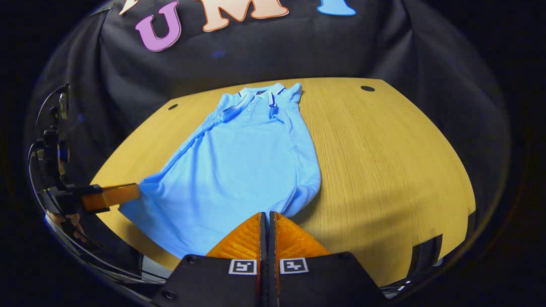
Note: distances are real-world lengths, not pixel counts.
How long would a straight line from the point at (178, 172) to the point at (328, 202) be? No need to be exact. Tell me briefly.
Estimated: 294 millimetres.

Range to the point at (163, 237)? No need to be exact. Tell me briefly.
Close to 176 millimetres.

How far does the point at (304, 29) sit from the point at (197, 158)? No need to be exact. Answer in a sentence.
They're about 638 millimetres apart.

What's the front-to-back distance from the point at (197, 158) to the point at (181, 107), relative to the camera? No need to be exact. Answer in a sentence.
The point at (181, 107) sits 254 millimetres further back.

Along the viewing direction, how far away is the point at (328, 202)? No need to be exact. Tell me briefly.
About 218 millimetres.

Under 300 millimetres from the camera, the point at (304, 29)? Return a boolean.
False

